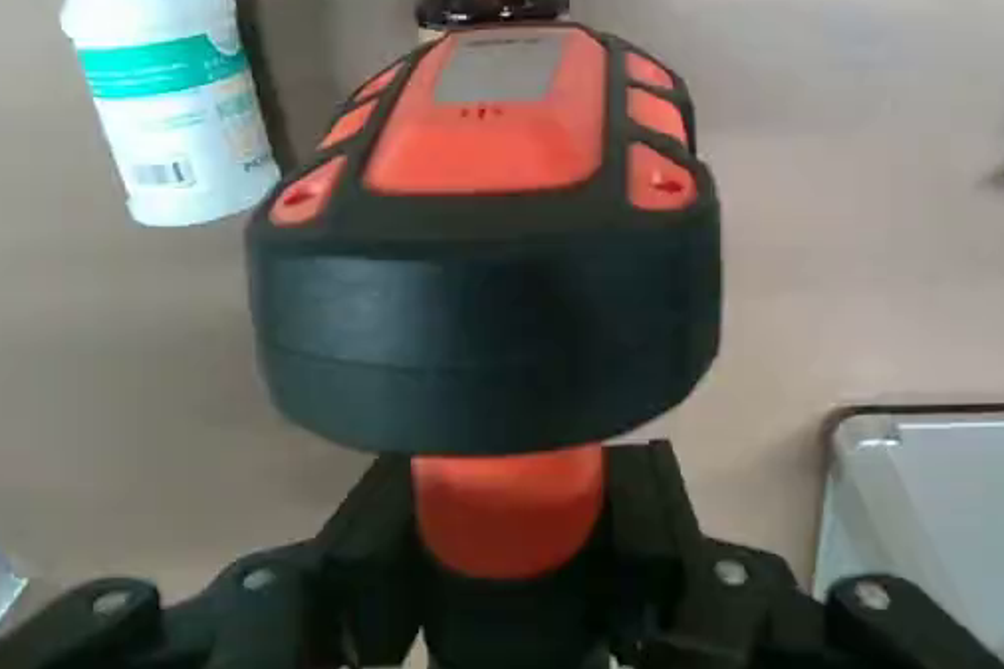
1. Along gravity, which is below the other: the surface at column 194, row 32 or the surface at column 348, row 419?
the surface at column 194, row 32
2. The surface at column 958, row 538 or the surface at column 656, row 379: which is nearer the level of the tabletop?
the surface at column 958, row 538
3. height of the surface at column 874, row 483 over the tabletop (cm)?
approx. 3.9 cm
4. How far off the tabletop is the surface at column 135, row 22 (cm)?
approx. 4.1 cm
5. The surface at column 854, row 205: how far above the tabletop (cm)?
approx. 0.0 cm
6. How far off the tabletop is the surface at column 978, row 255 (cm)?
approx. 0.0 cm
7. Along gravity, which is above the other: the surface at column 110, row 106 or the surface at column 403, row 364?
the surface at column 403, row 364
